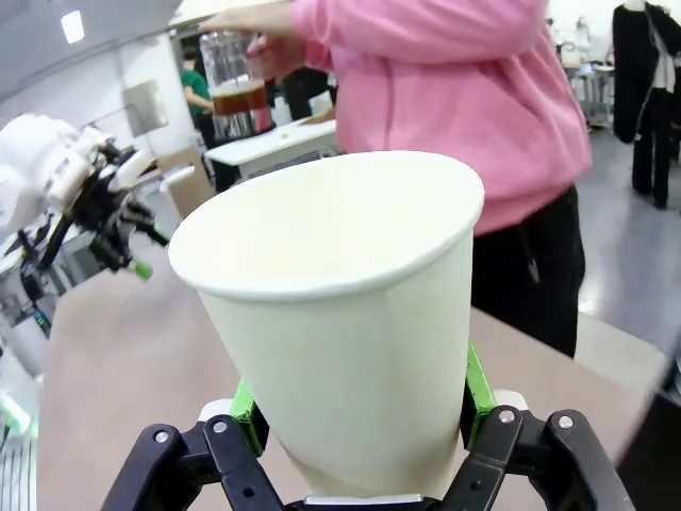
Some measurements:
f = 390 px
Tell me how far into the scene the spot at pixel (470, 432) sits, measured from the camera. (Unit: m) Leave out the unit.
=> 0.10
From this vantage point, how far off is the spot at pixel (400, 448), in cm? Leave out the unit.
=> 9
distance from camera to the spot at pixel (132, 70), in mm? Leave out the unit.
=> 4876
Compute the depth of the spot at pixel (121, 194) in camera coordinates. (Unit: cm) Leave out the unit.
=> 50
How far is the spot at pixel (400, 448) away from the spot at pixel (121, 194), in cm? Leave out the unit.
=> 55
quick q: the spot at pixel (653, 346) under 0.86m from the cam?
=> no
